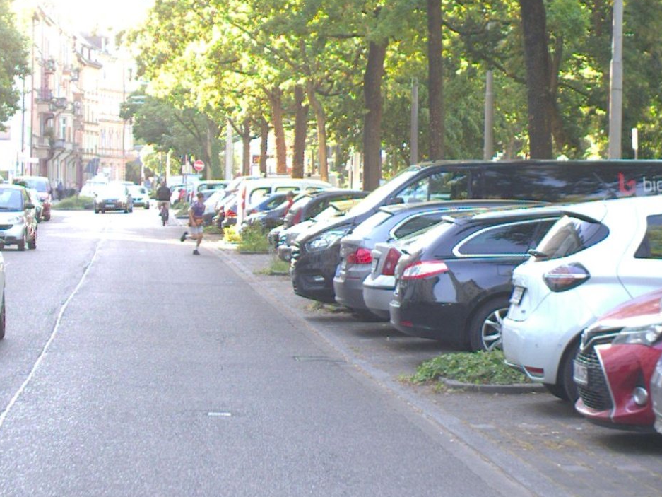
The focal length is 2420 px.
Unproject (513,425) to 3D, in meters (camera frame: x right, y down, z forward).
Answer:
(1.26, 1.22, 16.78)

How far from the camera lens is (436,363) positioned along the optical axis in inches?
911

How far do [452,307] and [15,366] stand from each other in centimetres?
396

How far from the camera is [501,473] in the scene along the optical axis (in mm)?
14038

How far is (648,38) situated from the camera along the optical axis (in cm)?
6874

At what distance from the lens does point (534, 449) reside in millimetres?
15134

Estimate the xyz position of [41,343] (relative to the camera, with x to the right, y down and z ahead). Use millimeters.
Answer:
(-2970, 974, 24793)

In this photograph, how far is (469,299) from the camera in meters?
21.9

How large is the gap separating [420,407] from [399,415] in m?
0.67

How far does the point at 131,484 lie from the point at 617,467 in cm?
308

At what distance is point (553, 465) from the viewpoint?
14.3 meters

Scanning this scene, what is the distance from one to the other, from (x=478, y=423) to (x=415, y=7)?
1423 inches

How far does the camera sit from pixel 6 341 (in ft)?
74.2

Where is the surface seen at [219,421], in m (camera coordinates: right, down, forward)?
(-0.78, 1.19, 16.83)

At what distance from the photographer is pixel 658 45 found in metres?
65.8

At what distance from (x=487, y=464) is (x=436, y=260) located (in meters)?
7.74

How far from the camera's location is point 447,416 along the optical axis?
58.1ft
